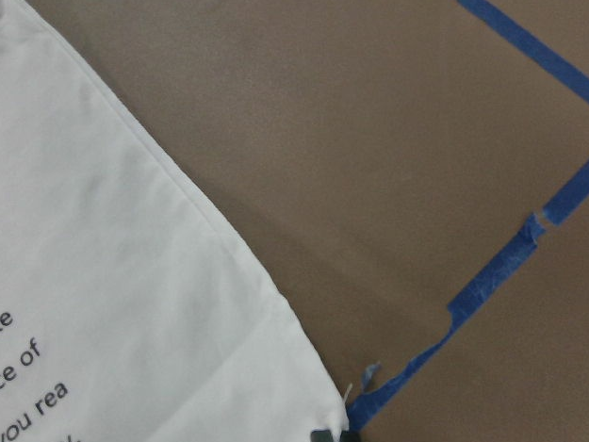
How far does the spot at pixel (9,160) sit from the spot at pixel (13,221) (millimeters)?
33 mm.
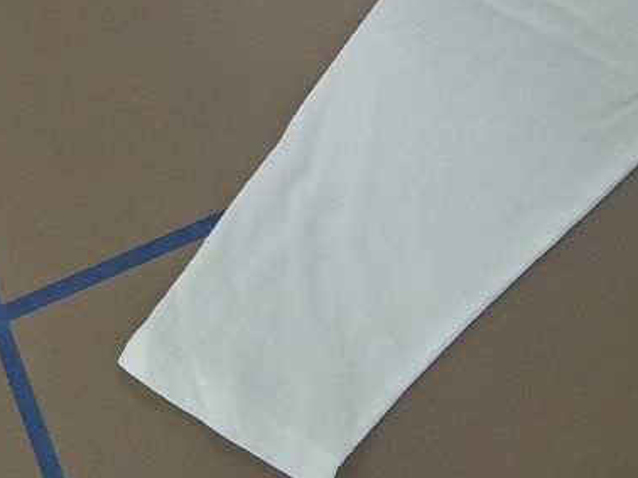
How far does the spot at pixel (431,102) sit from the spot at pixel (186,41) (millimeters)?
149 mm.
